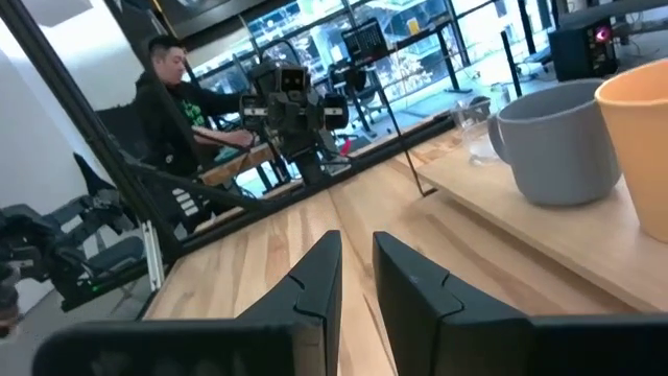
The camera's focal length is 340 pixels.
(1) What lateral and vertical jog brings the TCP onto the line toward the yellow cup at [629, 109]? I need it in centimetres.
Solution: 15.8 centimetres right, then 3.0 centimetres up.
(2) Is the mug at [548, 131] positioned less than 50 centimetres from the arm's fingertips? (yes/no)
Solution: Yes.
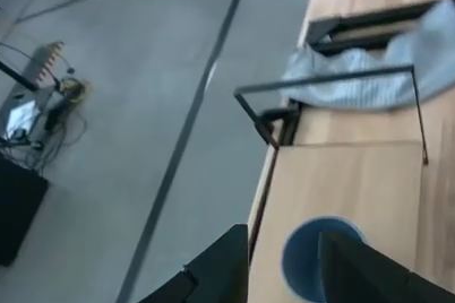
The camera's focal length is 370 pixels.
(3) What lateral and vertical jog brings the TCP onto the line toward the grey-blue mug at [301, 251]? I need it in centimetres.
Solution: 4.2 centimetres right, then 14.8 centimetres down.
